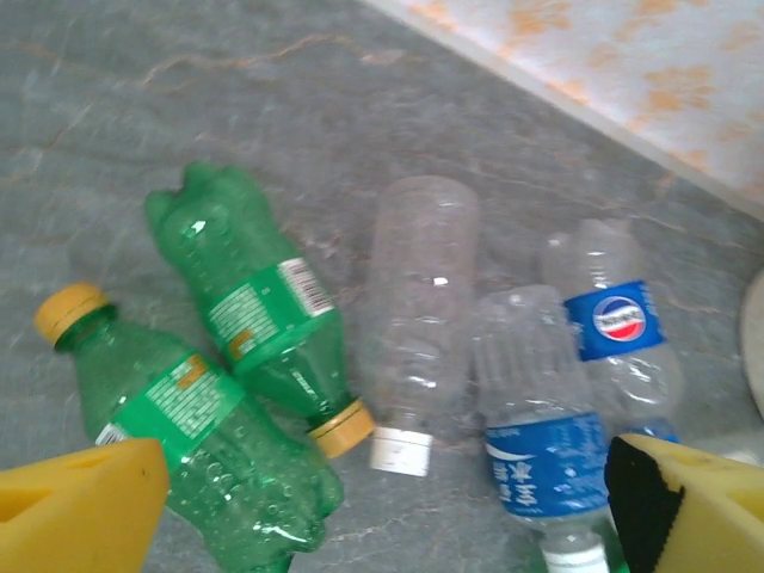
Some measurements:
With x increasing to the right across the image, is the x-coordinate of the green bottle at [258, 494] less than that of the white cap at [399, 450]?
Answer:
Yes.
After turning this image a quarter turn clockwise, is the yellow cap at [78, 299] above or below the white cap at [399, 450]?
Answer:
Above.
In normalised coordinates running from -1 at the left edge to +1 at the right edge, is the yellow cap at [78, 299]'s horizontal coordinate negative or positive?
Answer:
Negative.
